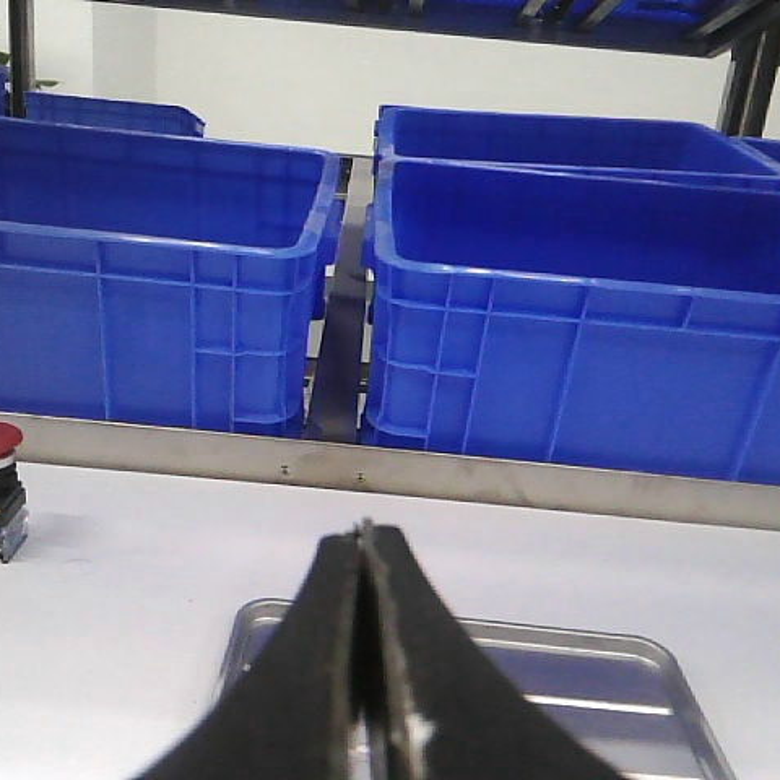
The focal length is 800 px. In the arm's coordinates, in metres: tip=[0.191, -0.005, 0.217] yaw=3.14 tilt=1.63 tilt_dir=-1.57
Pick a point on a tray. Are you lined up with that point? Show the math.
Tray: at (615, 689)
Where the gripper would land if lowered straight down: below the picture
Gap right in the picture ≈ 0.138 m
Gap up in the picture ≈ 0.241 m
Picture right, in the arm's axes = (cos(yaw), sin(yaw)) = (cos(3.14), sin(3.14)) = (-1.000, 0.002)
Picture up, in the arm's axes = (-sin(yaw), cos(yaw)) = (-0.002, -1.000)
Move = gap right × picture right + gap up × picture up = 0.138 × (-1.000, 0.002) + 0.241 × (-0.002, -1.000) = (-0.138, -0.241) m
New position = tip + move = (0.191, -0.005) + (-0.138, -0.241) = (0.053, -0.246) m
Length of the move = √((-0.138)² + (-0.241)²) = 0.278 m
Lined up (within 0.02 m)? 0.278 ≥ 0.02, so no
